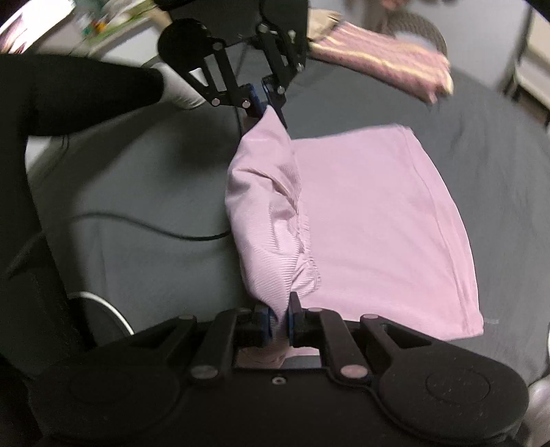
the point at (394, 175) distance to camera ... 28.4 centimeters
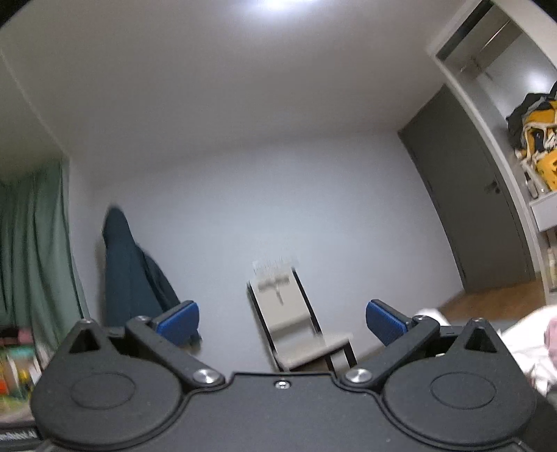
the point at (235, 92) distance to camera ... 149.6 centimeters
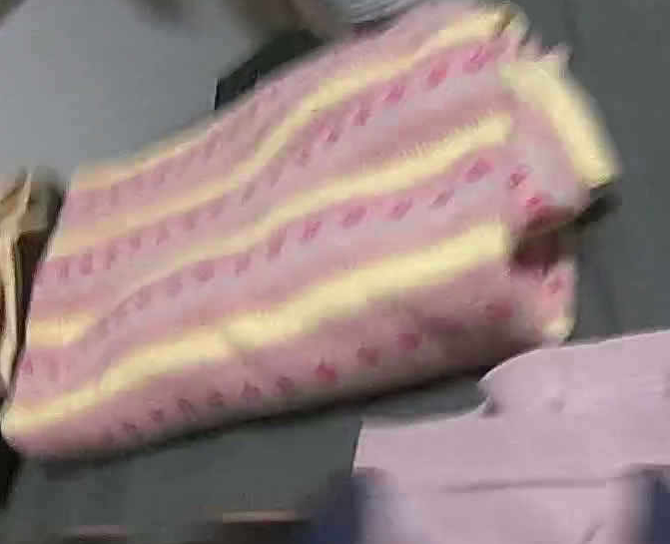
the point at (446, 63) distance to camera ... 25.5 centimeters
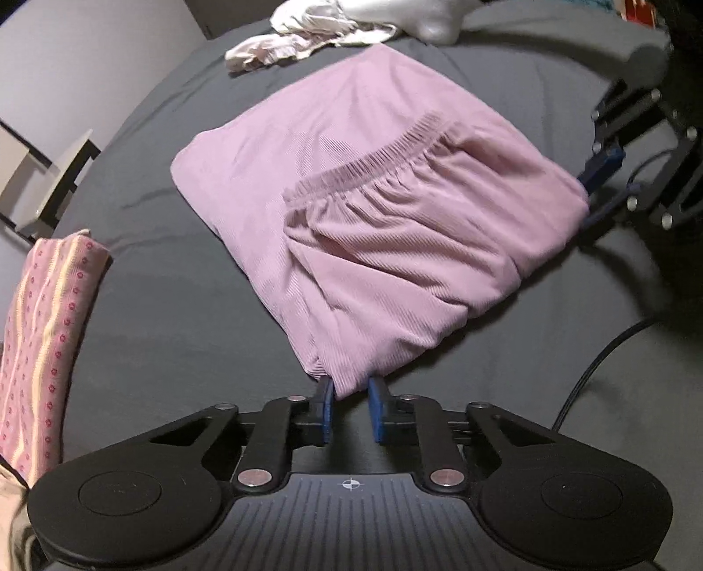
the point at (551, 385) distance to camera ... 15.0 centimeters
